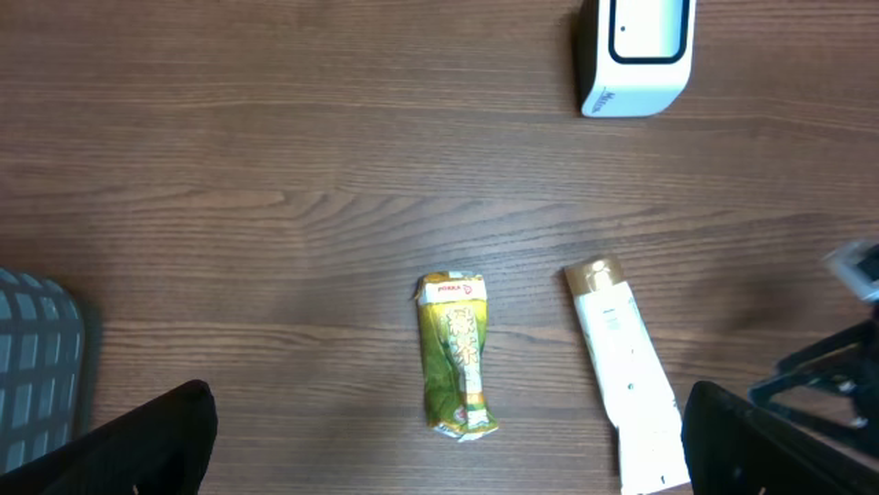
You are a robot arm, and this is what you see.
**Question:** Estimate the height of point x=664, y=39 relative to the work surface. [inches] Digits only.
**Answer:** 3

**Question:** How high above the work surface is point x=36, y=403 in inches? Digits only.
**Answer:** 3

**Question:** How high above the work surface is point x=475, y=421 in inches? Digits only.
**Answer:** 2

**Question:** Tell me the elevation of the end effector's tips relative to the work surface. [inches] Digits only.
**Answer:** 12

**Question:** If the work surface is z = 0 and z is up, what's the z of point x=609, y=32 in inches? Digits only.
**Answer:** 3

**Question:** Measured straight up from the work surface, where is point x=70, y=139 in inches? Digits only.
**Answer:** 0

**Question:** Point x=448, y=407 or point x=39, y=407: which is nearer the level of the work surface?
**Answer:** point x=448, y=407

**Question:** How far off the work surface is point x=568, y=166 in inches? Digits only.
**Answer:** 0

